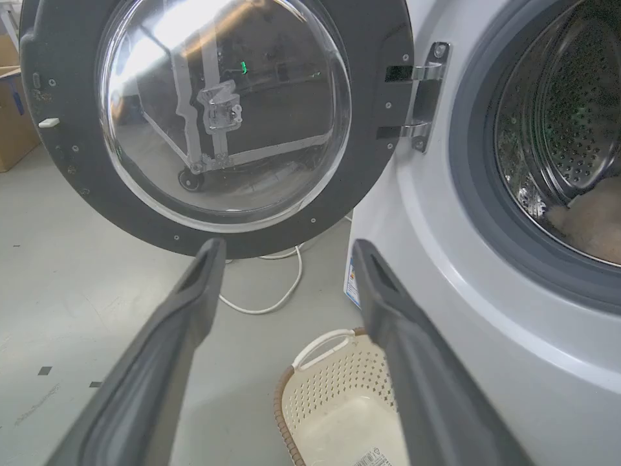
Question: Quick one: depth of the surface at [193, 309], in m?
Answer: 0.078 metres.

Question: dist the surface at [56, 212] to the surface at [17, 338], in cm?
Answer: 59.4 centimetres.

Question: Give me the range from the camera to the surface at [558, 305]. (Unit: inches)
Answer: 14.8 inches.

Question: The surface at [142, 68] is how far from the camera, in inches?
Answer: 11.8 inches.

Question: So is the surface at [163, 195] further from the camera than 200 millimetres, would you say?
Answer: Yep.

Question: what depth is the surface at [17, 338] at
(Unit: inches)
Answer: 24.7 inches.

